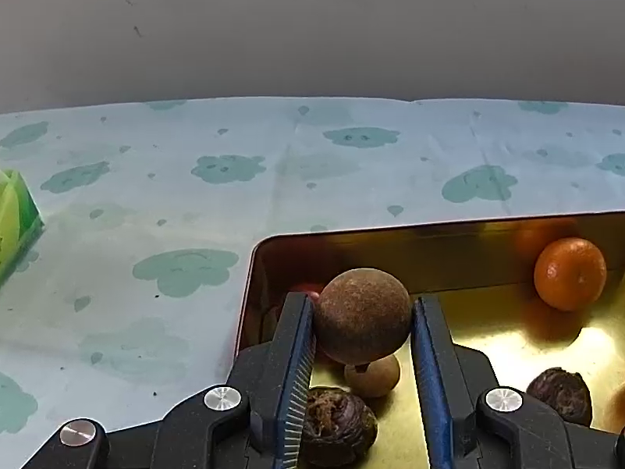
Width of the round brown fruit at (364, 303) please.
2.3 centimeters
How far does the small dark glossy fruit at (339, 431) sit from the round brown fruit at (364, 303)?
9.4 centimeters
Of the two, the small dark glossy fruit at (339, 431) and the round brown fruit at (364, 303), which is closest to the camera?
the round brown fruit
